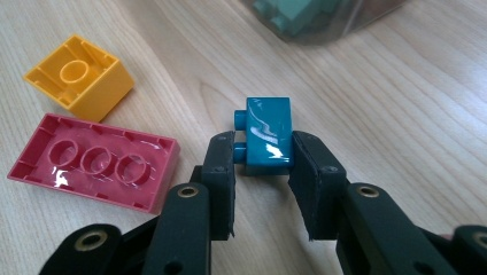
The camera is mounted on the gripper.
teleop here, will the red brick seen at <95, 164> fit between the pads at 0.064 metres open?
yes

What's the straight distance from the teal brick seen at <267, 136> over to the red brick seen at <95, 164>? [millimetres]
76 millimetres

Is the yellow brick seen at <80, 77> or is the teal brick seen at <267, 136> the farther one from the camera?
the yellow brick

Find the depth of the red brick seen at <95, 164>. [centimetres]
10.8 centimetres

